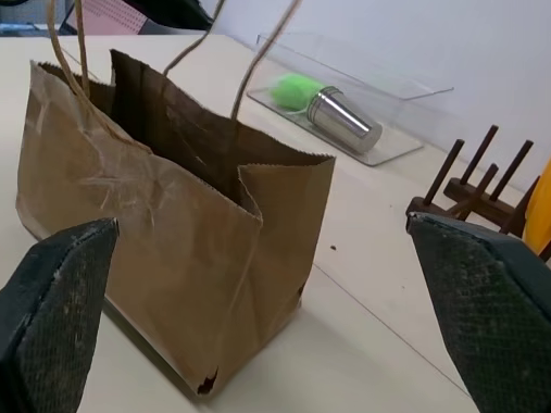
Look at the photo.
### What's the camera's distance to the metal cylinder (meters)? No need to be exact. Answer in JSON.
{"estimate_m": 0.55}

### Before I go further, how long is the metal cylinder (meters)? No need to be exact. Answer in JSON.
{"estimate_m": 0.10}

